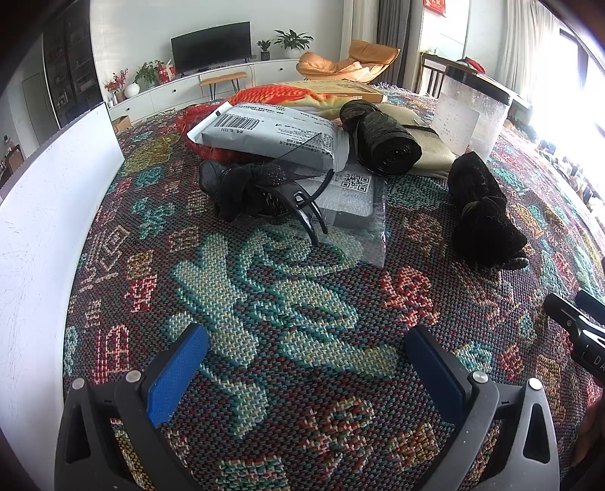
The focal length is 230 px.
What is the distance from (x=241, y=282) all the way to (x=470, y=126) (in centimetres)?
26.8

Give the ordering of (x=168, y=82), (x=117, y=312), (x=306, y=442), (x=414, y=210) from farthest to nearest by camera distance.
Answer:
(x=168, y=82)
(x=414, y=210)
(x=117, y=312)
(x=306, y=442)

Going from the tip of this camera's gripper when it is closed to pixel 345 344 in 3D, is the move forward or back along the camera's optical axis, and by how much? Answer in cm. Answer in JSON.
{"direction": "back", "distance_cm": 1.9}

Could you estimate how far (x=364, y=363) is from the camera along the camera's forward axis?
4.16 inches

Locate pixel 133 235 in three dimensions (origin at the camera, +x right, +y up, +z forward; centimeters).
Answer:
(-14.1, 2.0, 15.2)

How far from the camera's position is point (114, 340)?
103 mm

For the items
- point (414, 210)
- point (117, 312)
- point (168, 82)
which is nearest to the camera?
point (117, 312)

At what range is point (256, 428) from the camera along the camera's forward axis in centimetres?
8.5

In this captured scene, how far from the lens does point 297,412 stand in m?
0.091

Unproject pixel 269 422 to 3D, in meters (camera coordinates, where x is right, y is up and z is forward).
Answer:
(-0.016, -0.074, 0.087)

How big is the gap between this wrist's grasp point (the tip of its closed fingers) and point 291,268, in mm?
32

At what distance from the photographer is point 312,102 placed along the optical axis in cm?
21.1

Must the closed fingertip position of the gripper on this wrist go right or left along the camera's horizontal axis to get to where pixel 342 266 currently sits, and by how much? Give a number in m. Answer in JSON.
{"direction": "right", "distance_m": 0.022}

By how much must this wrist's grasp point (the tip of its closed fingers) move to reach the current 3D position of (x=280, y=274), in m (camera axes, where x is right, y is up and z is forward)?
(-0.015, 0.026, 0.005)

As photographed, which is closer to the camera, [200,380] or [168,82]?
[200,380]

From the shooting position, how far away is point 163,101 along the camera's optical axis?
5.799 feet

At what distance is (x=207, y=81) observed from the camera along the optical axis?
1720 mm

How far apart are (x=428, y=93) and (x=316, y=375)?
2.691 meters

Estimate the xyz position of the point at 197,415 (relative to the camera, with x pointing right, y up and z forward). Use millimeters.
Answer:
(-52, -75, 85)

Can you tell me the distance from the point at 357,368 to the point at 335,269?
0.059 meters

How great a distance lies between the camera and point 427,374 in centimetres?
8.3

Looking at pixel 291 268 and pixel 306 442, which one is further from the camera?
pixel 291 268

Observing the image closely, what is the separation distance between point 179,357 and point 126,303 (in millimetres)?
78

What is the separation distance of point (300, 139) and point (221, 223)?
0.087m

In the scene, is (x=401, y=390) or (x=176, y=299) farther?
(x=176, y=299)

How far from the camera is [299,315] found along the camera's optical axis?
12.1 cm

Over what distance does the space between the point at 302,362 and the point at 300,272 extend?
0.053 m
